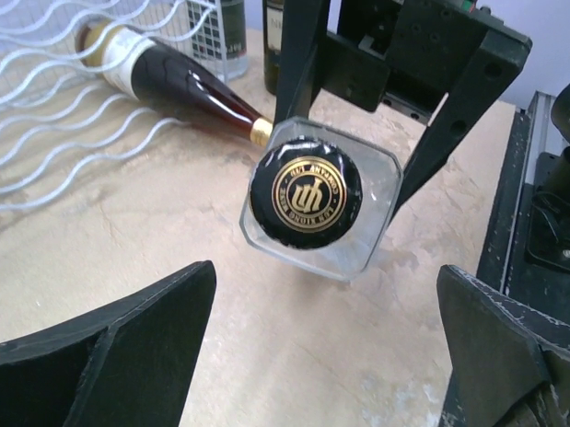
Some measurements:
If the arm on the image's right takes whichever of the two is further right, which does it take, the bottle at <154, 73> or the black cap at <306, 183>? Answer: The black cap
A crop window starts centred on the image; to bring it closer to the rack at <29, 99>, should it slide left or right? Answer: Left
A hand sweeping in sideways from the right side of the frame would come level with which one first, the bottle at <154, 73> or the black cap at <306, 183>? Answer: The black cap
